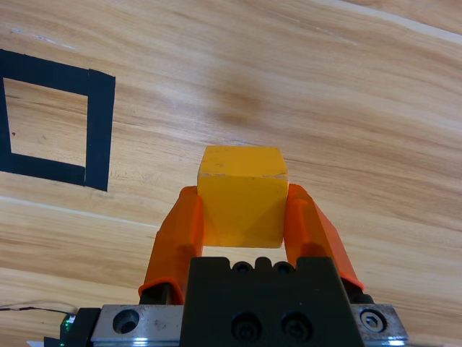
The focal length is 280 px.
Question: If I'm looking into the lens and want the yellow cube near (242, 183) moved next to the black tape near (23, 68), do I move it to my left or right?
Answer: right

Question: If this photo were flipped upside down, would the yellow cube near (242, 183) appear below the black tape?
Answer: no

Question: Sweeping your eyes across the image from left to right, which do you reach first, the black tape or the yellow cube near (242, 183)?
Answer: the black tape

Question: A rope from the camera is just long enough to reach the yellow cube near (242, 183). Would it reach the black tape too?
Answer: no

